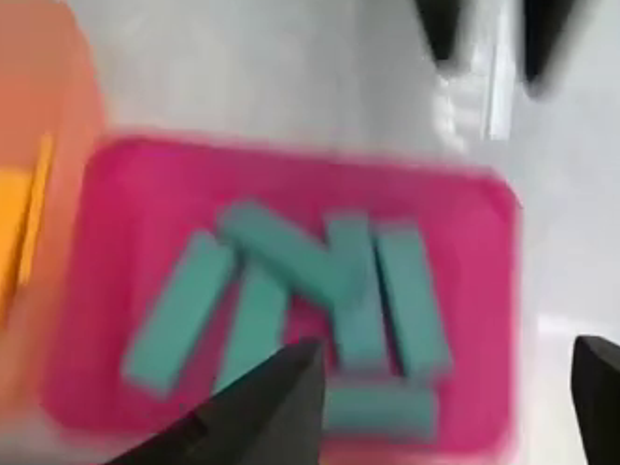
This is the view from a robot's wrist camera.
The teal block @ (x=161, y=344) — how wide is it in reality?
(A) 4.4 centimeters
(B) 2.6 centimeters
(B)

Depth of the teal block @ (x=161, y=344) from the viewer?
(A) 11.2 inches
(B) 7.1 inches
(A)

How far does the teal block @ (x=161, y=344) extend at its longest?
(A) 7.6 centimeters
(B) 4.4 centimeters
(A)

